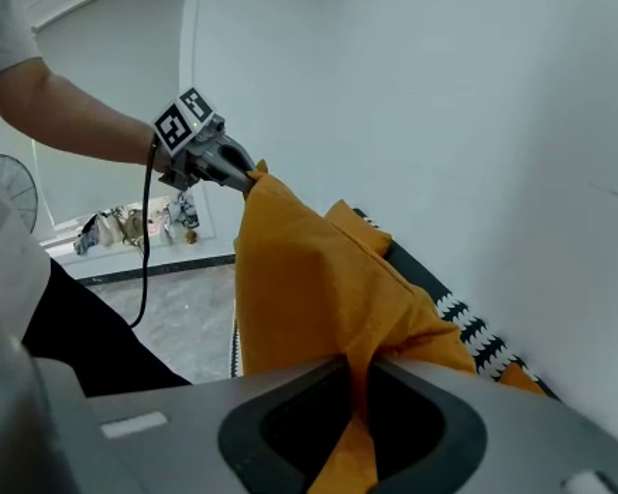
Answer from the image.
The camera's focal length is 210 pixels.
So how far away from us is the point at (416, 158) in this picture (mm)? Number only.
577
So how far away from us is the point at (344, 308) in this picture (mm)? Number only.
111
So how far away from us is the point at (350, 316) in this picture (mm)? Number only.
109
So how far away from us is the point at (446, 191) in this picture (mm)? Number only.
479
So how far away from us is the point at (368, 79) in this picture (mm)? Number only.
779
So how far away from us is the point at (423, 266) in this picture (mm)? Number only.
604
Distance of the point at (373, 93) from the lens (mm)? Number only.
766
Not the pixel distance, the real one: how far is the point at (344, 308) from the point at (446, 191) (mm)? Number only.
536
